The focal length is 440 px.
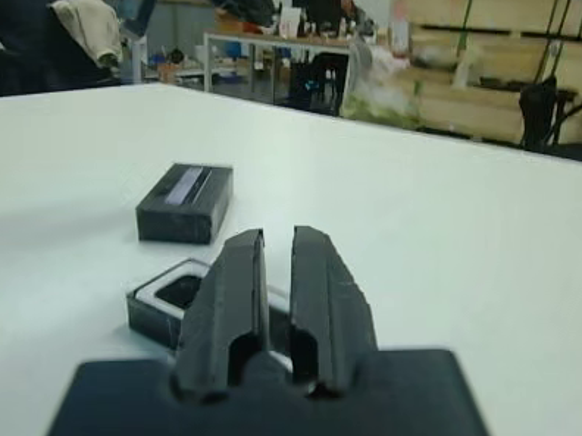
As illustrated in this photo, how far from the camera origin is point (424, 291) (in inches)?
10.81

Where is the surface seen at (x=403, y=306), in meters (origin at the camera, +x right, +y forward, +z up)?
(0.066, 0.256, -0.052)

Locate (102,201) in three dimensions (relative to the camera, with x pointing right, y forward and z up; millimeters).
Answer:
(-158, 363, 13)

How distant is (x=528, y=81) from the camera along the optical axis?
2661mm

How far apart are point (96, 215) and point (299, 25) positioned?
3.700 m

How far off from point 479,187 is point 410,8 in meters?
2.867

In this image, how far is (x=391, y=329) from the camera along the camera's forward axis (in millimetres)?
234

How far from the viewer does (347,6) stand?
385.9cm

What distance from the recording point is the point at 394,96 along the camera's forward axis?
2.663 m

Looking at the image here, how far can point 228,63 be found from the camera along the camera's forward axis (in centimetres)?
476.4

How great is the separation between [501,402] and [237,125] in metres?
0.547

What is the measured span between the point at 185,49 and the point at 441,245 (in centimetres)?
494.1

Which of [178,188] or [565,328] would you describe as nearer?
[565,328]

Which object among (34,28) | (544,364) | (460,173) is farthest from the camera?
(34,28)

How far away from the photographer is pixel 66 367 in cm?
18.7

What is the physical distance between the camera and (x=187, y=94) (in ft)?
2.820

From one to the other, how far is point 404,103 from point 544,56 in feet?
2.549

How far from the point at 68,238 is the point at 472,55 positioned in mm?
2980

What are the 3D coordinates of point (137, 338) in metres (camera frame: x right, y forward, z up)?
(-0.076, 0.209, -0.059)

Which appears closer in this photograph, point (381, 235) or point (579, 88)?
point (381, 235)

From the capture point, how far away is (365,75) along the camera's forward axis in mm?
2644

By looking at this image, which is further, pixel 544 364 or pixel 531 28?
pixel 531 28

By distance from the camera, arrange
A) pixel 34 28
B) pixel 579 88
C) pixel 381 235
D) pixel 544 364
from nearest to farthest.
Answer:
1. pixel 544 364
2. pixel 381 235
3. pixel 34 28
4. pixel 579 88
